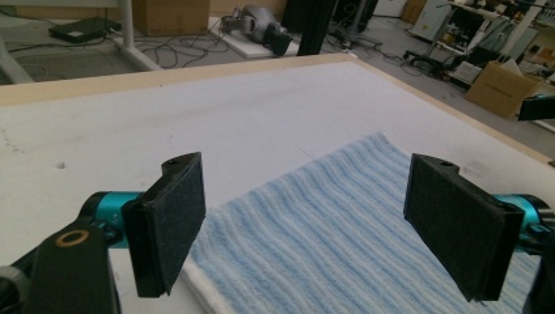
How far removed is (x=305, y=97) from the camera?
1.275ft

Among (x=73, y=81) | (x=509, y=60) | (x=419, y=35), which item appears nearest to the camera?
(x=73, y=81)

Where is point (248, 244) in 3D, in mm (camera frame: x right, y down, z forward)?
(-20, 58, 191)

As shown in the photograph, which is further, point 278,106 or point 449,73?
point 449,73

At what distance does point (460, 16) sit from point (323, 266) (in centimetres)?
416.3

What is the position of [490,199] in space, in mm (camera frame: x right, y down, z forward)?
(52, 10, 69)

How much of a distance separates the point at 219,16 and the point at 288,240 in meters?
2.744

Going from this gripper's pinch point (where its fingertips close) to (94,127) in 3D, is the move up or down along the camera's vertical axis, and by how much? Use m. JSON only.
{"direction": "up", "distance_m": 0.033}

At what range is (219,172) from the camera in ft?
0.781

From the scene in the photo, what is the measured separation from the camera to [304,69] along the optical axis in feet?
1.546

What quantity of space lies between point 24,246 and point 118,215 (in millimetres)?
135

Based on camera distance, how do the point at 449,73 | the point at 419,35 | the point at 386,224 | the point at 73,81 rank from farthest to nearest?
the point at 419,35, the point at 449,73, the point at 73,81, the point at 386,224

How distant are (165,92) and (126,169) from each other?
12.9 cm

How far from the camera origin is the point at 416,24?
3.732 m

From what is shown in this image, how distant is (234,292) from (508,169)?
390 millimetres

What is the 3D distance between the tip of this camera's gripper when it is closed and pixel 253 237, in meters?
0.099

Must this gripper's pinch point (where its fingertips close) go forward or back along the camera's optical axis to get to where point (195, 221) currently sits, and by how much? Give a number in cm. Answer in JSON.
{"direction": "back", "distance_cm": 2.5}

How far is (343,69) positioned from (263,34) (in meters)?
1.936

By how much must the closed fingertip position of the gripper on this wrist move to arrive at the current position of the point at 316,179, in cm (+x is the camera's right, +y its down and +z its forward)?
(2.5, 1.3, 14.1)

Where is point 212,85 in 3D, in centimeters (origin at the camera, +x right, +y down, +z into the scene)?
(-8.0, -8.8, 35.2)

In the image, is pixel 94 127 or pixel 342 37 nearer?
pixel 94 127

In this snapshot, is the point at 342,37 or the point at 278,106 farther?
the point at 342,37

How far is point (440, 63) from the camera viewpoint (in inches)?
121.24

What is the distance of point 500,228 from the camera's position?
62mm

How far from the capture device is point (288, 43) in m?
2.236

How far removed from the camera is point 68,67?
1.520 metres

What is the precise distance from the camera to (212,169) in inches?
9.37
